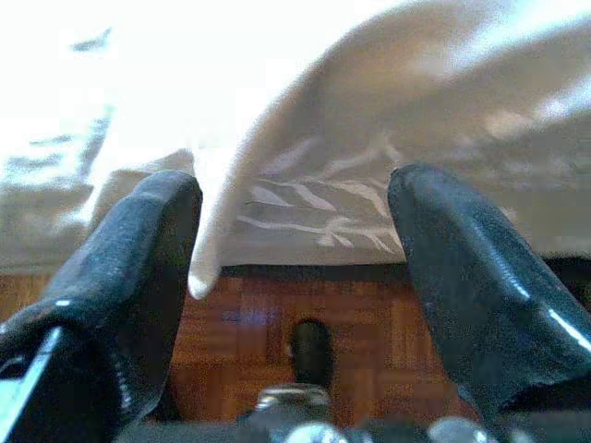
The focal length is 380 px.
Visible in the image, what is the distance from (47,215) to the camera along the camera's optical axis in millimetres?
258

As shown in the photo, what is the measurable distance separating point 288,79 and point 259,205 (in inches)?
4.05

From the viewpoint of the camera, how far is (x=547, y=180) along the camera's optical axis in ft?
0.720

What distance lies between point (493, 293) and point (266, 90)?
132 mm

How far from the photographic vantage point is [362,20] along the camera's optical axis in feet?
0.471

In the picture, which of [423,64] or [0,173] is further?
[0,173]

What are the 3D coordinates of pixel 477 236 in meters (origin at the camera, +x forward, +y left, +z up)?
(0.063, -0.032, -0.003)

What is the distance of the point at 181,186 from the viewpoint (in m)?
0.083

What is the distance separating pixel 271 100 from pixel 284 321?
0.556m

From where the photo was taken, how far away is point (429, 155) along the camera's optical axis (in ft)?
0.684

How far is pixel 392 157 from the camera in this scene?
0.700 ft

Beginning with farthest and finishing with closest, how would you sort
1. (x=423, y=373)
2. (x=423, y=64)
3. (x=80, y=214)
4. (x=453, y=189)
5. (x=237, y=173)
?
(x=423, y=373), (x=80, y=214), (x=237, y=173), (x=423, y=64), (x=453, y=189)

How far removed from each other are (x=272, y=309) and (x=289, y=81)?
56.0cm

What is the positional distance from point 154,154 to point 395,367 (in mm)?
594

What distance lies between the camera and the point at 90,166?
0.244m

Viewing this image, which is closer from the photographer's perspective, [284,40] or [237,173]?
[284,40]

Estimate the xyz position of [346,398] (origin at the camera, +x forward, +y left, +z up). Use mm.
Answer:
(655, -97, -322)

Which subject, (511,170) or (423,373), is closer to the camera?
(511,170)

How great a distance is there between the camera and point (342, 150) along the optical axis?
0.695 ft

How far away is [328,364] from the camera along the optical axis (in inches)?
24.88

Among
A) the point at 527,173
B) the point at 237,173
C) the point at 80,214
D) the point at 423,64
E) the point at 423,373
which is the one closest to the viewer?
the point at 423,64

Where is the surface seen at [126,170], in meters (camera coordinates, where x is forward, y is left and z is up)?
(0.241, 0.108, 0.031)

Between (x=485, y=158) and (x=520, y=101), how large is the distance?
0.043 meters
